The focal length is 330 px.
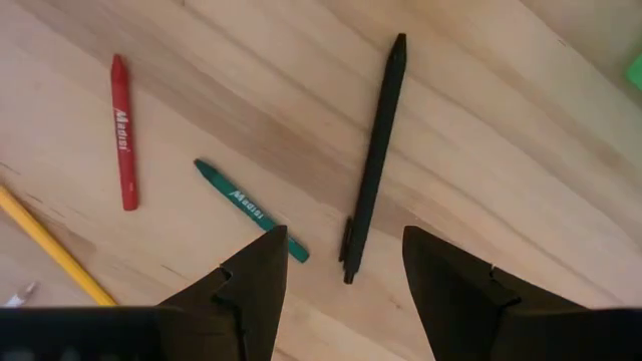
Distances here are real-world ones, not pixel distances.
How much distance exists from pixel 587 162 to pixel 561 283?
0.079 metres

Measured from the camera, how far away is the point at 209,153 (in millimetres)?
188

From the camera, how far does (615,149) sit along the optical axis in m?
0.175

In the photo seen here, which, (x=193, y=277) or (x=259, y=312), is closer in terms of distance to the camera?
(x=259, y=312)

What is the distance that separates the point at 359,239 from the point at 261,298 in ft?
0.427

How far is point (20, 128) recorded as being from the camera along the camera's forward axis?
19.0cm

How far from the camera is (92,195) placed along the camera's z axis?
0.659 ft

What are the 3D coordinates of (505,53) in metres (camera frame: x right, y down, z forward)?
(0.094, -0.065, 0.163)

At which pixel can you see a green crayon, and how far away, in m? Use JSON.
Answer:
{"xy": [252, 210], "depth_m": 0.195}

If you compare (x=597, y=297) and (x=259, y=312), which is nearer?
(x=259, y=312)

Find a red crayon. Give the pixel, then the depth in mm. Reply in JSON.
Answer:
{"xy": [123, 131], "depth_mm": 185}

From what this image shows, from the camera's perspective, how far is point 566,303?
61 millimetres

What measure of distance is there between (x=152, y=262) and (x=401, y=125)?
0.180 meters

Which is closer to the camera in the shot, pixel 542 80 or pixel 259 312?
pixel 259 312

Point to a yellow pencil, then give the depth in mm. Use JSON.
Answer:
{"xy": [50, 246], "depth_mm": 210}

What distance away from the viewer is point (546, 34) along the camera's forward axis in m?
0.159

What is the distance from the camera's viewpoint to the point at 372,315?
21.8 cm

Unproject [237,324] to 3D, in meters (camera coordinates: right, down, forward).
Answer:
(-0.014, 0.025, 0.057)

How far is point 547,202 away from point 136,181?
243mm

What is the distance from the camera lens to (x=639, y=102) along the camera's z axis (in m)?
0.167

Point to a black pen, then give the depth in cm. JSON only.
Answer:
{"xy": [376, 150], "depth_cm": 17.9}
